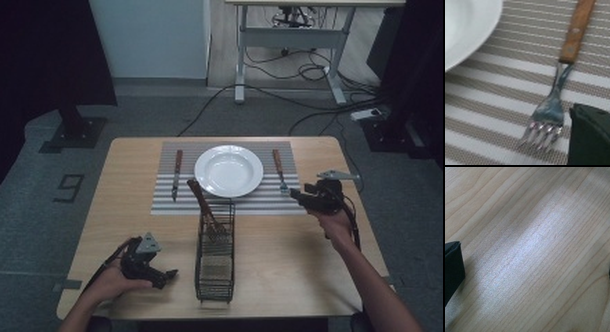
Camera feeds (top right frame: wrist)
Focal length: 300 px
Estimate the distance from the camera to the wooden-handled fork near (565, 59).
By my estimate, the wooden-handled fork near (565, 59) is 26.5 cm from the camera.
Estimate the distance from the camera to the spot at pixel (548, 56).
By my estimate, the spot at pixel (548, 56) is 27.6 cm from the camera.
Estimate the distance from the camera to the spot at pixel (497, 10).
By my estimate, the spot at pixel (497, 10) is 27.5 cm from the camera.
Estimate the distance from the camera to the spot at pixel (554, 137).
By my estimate, the spot at pixel (554, 137) is 21.6 cm from the camera.
